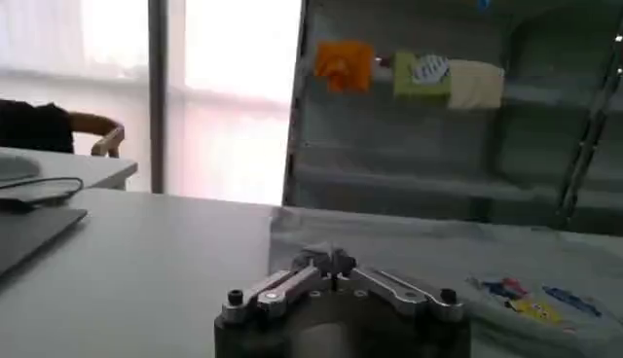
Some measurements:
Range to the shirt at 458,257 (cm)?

about 47cm

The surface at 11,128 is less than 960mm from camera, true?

nope

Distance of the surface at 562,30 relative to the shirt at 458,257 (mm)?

about 1471mm

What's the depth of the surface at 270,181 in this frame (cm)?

about 173cm

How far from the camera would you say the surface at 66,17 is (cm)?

about 153cm

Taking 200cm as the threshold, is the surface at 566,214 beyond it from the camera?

nope

